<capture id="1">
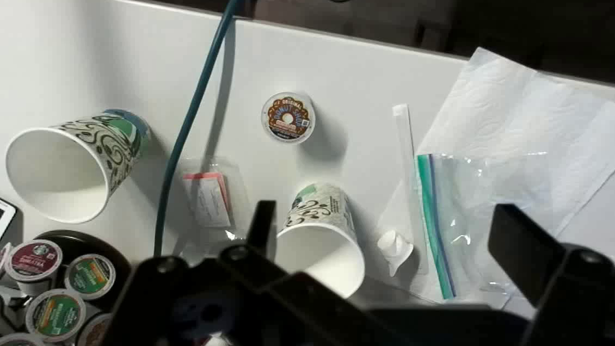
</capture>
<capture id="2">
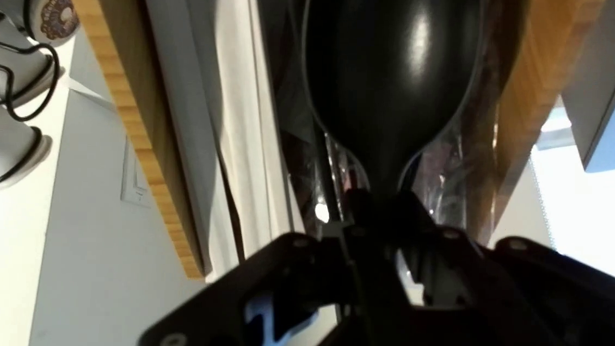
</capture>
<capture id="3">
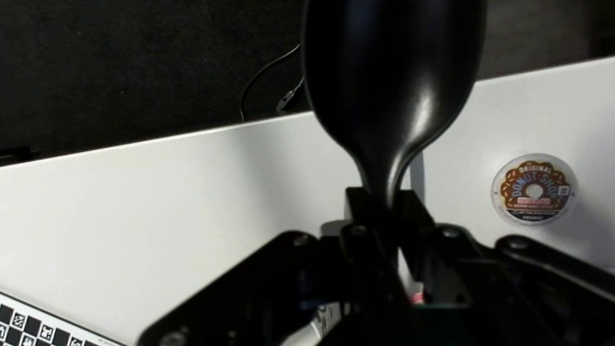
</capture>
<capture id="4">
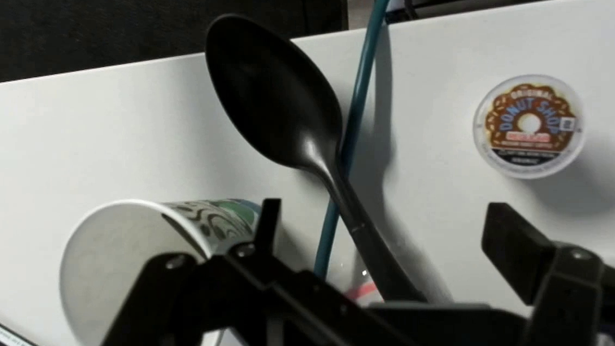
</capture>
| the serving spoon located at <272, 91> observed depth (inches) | 9.4 |
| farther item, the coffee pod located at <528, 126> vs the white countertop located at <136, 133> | white countertop |
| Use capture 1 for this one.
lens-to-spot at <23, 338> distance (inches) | 13.7 |
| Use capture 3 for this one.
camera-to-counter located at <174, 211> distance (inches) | 15.3 |
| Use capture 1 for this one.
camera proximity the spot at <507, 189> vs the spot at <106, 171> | spot at <106, 171> |
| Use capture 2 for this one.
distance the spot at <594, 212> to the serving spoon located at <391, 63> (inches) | 34.7 |
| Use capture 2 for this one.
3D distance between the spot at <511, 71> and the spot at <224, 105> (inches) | 5.2 |
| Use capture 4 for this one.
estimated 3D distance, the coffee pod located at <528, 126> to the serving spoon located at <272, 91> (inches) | 5.4 |
